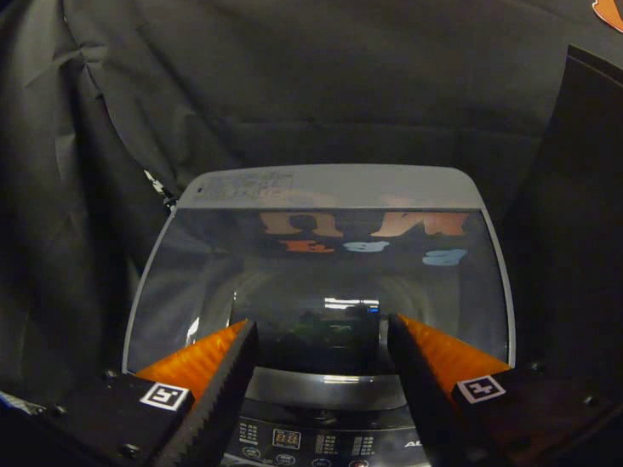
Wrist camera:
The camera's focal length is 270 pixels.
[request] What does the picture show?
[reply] It shows a gripper with orange parts over what looks like a top-loading washing machine, with dark fabric around it.
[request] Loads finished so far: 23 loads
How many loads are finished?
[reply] 23 loads are finished.
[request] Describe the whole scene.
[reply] A grey-framed appliance with a dark, glossy see-through lid stands in front of wrinkled dark fabric, with a control panel at its near edge. Colourful shapes are reflected in the lid. Two gripper fingers with orange parts and black-and-white square markers reach in from the bottom.
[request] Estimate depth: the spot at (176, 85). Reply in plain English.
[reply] Somewhere near 0.504 meters.
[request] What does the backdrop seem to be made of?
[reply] Dark, wrinkled fabric
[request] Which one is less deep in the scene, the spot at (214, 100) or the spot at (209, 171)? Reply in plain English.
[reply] That's the spot at (214, 100).
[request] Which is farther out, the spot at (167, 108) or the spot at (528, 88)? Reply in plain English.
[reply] The spot at (167, 108).
